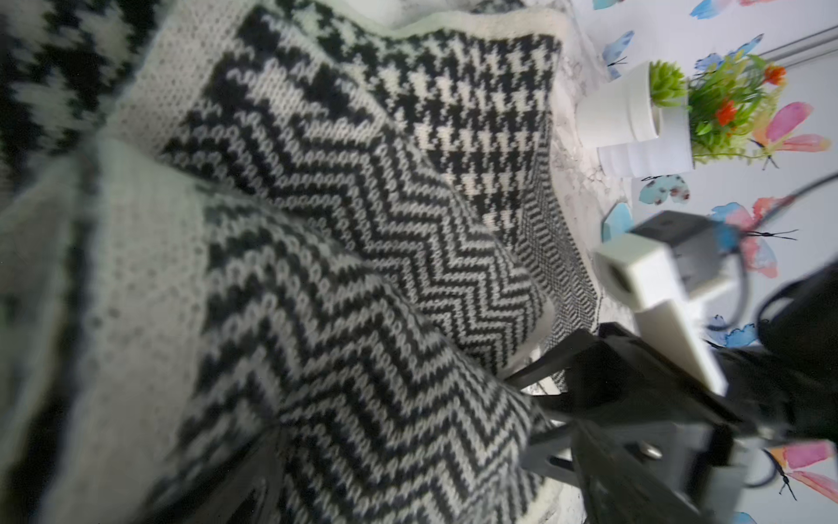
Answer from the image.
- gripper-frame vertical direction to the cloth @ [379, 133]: up
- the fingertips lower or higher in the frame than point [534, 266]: lower
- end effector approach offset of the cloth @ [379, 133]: 8.9 centimetres
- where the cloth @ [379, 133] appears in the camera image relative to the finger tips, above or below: above
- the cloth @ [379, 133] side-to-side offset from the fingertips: left: 2.0 centimetres
